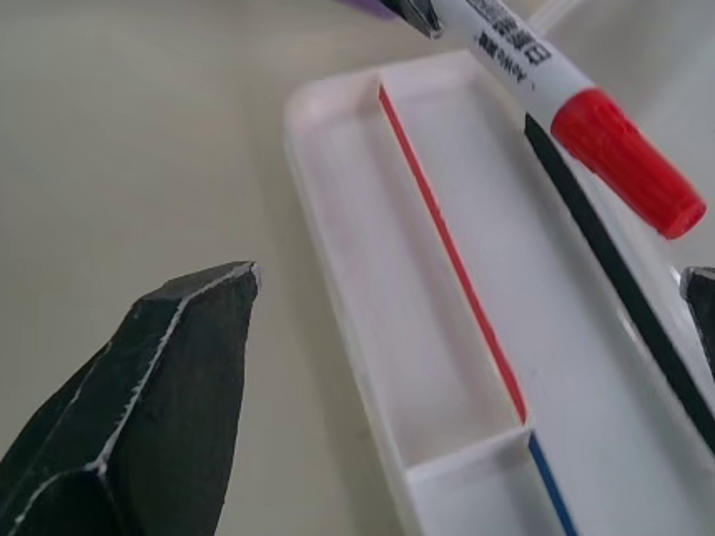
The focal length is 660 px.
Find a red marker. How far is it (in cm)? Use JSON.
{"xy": [554, 92], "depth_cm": 15.3}
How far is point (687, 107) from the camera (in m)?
0.20
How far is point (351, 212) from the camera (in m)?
0.22
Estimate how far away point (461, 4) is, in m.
0.17
